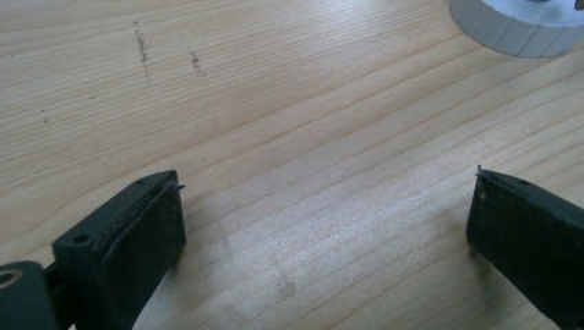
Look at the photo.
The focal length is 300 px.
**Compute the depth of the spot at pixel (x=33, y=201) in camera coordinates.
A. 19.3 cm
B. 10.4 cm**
B

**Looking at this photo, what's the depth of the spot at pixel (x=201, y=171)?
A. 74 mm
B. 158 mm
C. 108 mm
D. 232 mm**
C

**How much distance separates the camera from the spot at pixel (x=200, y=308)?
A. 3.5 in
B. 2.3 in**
A

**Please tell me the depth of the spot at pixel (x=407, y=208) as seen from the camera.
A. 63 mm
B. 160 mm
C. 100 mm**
C

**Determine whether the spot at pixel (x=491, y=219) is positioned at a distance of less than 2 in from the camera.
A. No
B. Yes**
A

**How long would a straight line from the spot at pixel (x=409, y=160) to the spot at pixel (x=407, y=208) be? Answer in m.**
0.019 m

